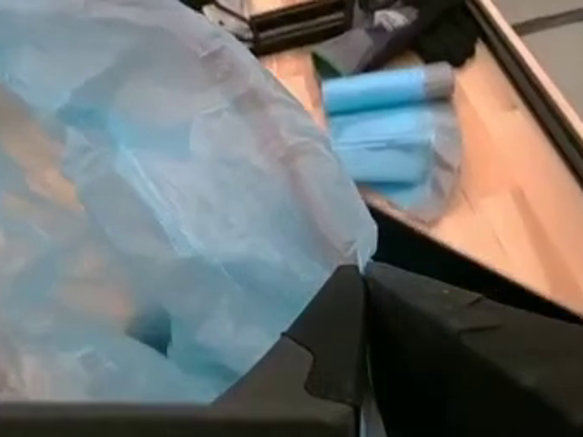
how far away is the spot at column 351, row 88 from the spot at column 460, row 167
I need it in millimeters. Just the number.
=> 158
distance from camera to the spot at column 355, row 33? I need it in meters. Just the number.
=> 0.696
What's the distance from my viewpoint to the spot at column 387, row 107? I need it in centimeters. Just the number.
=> 63.9
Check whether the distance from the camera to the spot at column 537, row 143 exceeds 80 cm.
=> No
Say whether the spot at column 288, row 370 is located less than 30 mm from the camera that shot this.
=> No
